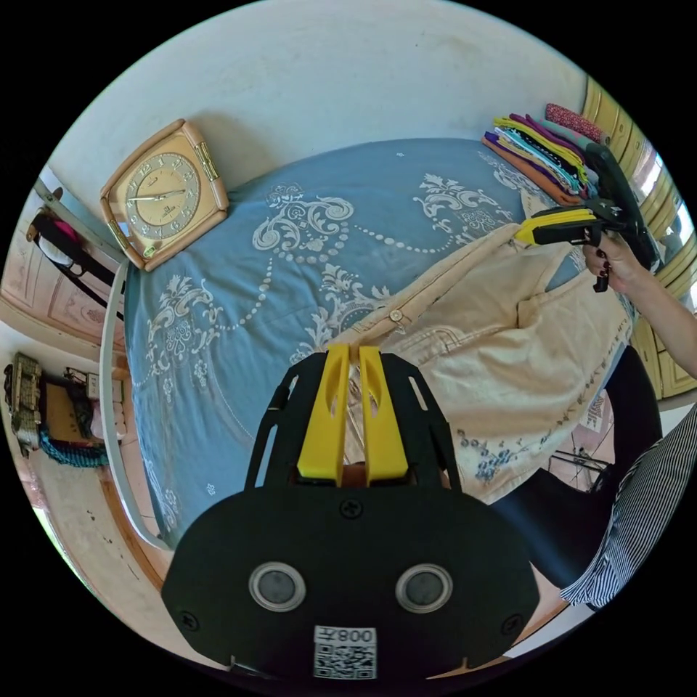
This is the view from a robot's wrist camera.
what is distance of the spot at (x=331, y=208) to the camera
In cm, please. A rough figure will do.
49
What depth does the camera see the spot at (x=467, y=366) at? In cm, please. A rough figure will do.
34
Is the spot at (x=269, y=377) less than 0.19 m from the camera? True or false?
false
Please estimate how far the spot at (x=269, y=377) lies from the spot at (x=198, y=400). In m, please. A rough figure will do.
0.21
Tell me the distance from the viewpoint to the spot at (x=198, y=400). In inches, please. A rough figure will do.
16
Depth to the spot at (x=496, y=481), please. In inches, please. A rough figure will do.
11
